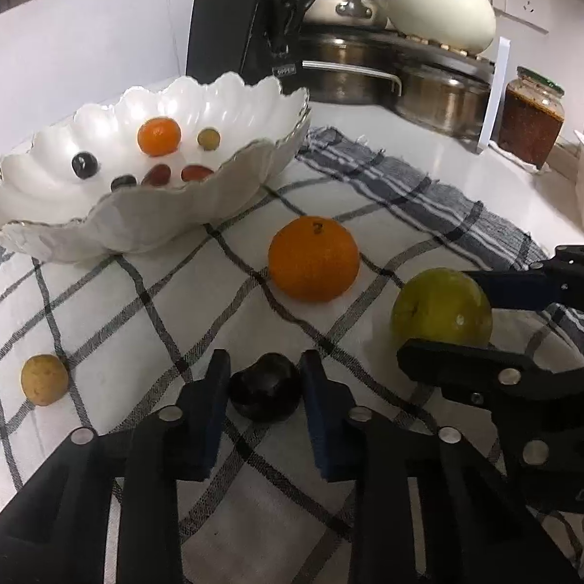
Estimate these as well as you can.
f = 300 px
What does the dark plum measure across? Round it.
-> 3 cm
What distance is there between the checked cloth @ (113, 321) and the dark plum @ (265, 393)?
[A] 10 cm
[B] 16 cm
-> A
